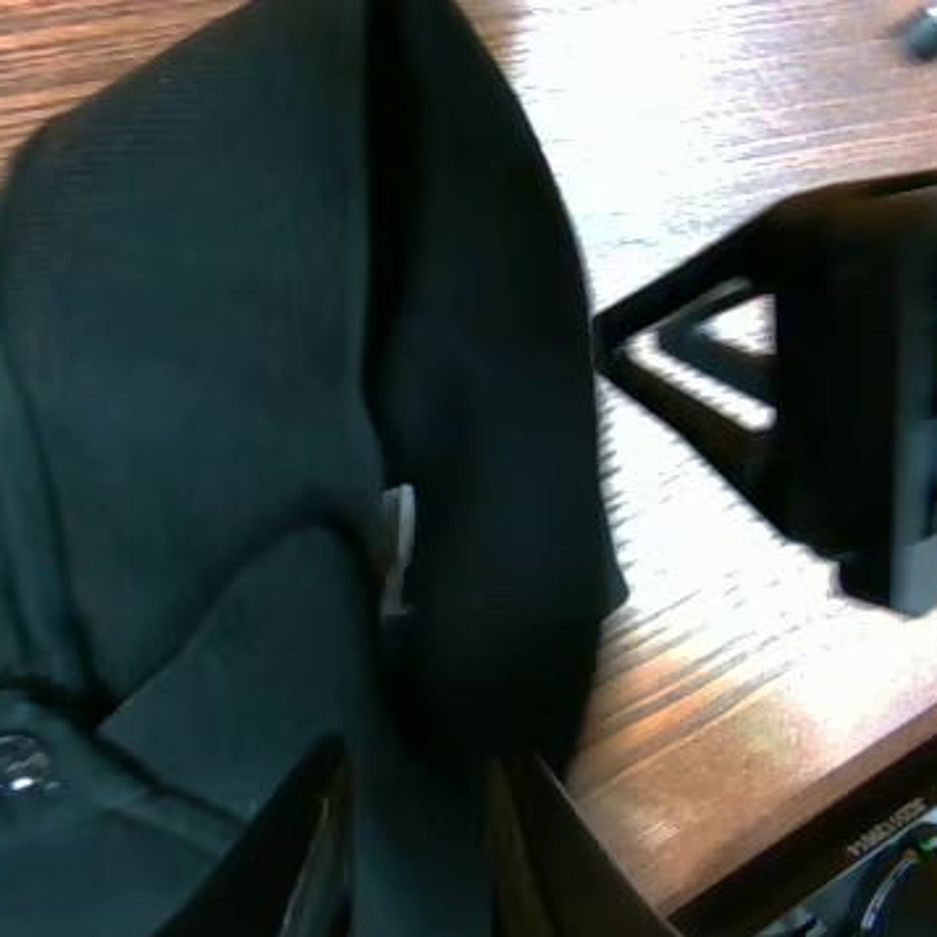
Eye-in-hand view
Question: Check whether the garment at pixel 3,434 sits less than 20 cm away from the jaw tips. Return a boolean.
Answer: True

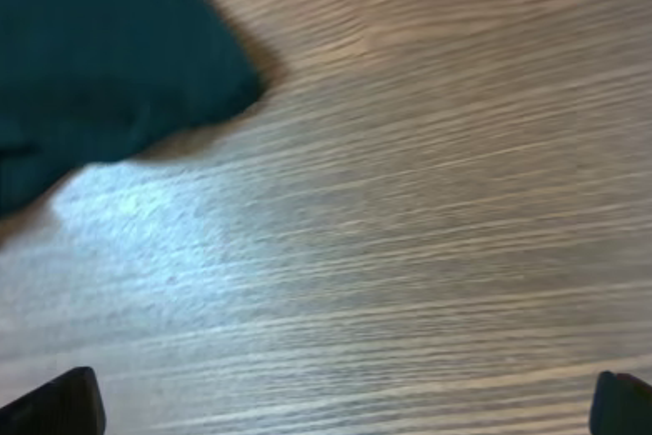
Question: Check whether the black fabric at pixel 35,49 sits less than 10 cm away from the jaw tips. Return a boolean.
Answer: False

